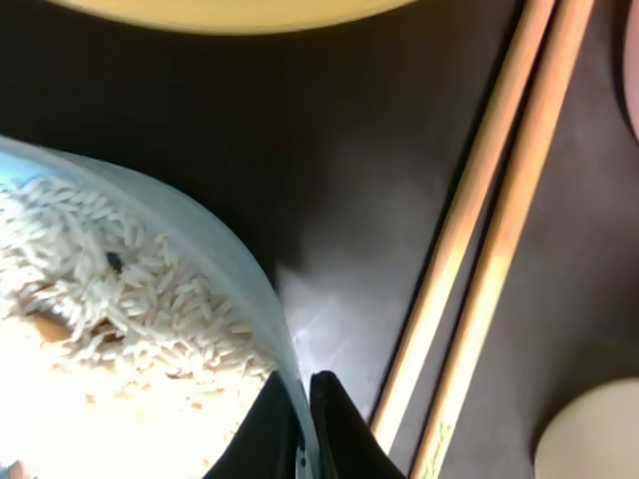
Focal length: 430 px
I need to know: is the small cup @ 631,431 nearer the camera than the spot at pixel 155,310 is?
no
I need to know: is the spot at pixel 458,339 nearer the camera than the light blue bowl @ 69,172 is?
no
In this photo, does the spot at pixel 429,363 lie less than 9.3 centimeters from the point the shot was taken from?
no
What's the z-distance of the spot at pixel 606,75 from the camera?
Roughly 11.2 centimeters.
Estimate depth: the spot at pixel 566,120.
11.5 centimeters.
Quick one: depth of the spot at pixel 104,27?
9.2 centimeters.
